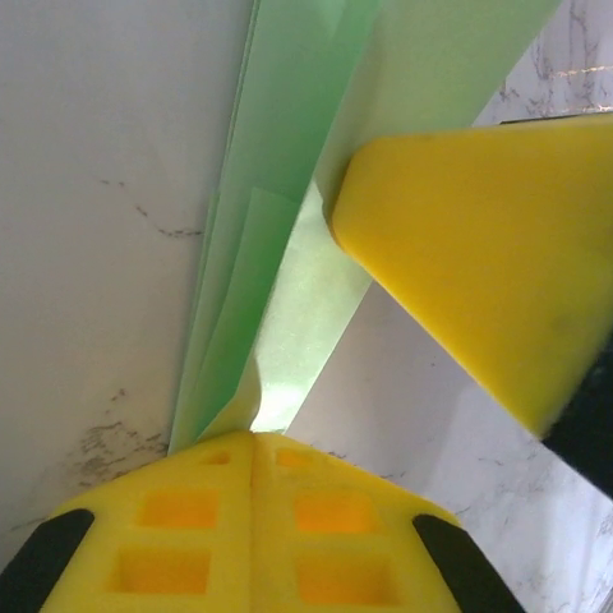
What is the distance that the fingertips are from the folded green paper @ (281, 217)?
Around 46mm
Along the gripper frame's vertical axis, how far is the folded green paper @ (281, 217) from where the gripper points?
Up 43mm
